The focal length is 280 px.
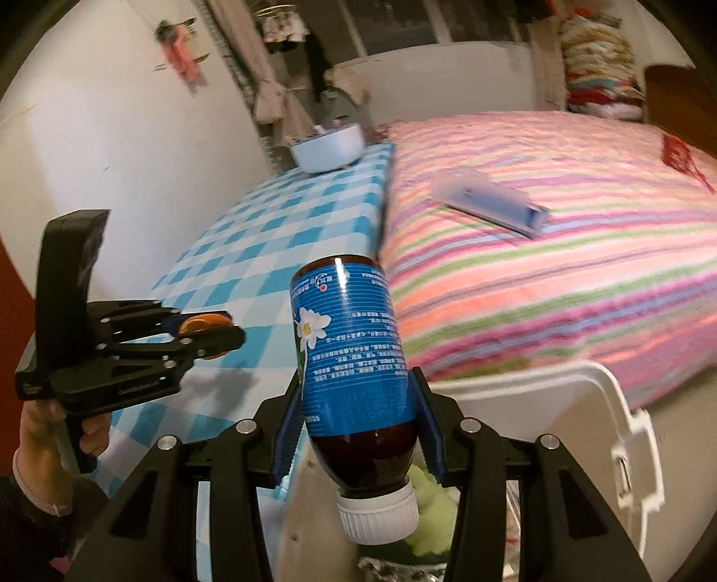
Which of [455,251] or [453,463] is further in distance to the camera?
[455,251]

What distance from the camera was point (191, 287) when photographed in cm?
45.2

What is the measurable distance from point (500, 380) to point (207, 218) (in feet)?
3.976

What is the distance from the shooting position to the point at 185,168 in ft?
2.894

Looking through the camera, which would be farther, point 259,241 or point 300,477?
point 259,241

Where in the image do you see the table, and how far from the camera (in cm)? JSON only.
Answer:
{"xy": [291, 215], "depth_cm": 54.1}

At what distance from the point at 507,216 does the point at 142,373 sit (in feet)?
1.105

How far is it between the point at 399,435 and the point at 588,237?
0.995ft

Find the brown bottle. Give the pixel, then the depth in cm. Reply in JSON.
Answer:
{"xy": [354, 358], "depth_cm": 8.8}

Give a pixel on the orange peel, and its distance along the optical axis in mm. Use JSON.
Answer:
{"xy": [204, 323], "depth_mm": 173}

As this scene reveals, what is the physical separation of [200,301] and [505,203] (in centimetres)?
44.3

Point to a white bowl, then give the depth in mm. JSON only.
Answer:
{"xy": [327, 148], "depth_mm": 673}

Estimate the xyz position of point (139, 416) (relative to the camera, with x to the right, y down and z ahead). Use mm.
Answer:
(-265, 135, 235)

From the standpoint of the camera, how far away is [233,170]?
1191mm

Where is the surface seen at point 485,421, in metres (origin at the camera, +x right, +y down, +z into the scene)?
(0.096, 0.087, 0.177)

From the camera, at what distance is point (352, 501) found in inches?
2.98

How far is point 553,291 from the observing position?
20.8cm

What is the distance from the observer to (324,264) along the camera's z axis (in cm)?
10.2

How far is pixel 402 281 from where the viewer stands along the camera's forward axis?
0.291 m

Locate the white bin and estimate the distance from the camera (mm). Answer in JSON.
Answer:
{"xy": [583, 403], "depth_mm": 143}

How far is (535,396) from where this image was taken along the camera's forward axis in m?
0.153

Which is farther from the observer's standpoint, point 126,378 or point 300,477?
point 300,477
